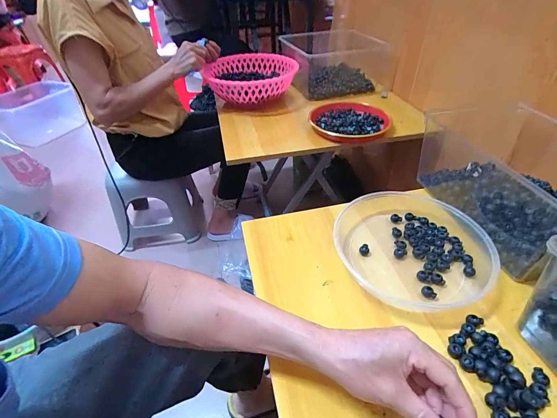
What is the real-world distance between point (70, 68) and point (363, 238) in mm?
788

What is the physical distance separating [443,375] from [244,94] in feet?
2.681

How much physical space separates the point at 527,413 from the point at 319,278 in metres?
0.264

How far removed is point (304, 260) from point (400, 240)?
0.536 ft

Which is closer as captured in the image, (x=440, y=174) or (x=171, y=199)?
(x=440, y=174)

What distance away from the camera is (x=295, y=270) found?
0.476m

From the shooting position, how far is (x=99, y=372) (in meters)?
0.382

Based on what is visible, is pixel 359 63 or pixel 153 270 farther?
pixel 359 63

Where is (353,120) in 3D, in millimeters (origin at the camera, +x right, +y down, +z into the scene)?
(210, -247, 834)

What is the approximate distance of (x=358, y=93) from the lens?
3.390ft

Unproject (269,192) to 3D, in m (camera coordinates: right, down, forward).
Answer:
(-0.049, -0.095, 1.688)

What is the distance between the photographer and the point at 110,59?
758mm

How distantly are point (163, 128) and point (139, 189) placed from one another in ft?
0.829

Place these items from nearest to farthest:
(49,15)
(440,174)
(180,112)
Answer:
1. (440,174)
2. (49,15)
3. (180,112)

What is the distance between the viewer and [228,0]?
145.0 centimetres

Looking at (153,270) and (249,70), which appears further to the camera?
(249,70)

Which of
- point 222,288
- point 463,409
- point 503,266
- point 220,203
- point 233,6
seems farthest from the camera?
point 233,6

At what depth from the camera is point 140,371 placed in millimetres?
384

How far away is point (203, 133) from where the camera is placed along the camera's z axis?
1.005 m

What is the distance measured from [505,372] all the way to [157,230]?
1120 mm

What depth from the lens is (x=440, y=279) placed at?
435mm

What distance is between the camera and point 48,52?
2.169m

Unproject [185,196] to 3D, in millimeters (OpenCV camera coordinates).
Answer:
(-354, -48, 1135)
